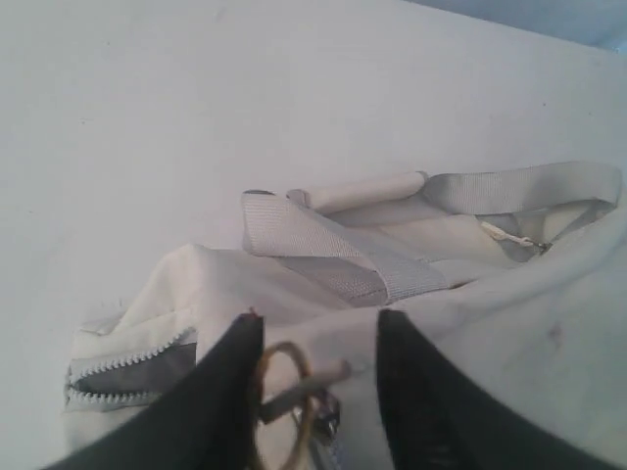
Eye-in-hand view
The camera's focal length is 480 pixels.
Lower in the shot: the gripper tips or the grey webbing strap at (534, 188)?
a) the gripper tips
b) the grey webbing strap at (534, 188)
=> a
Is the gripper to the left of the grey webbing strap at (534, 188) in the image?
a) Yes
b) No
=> a
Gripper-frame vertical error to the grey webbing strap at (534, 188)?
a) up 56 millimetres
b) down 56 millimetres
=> b
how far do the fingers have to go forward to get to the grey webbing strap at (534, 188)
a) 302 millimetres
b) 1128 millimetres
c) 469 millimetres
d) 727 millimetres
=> a
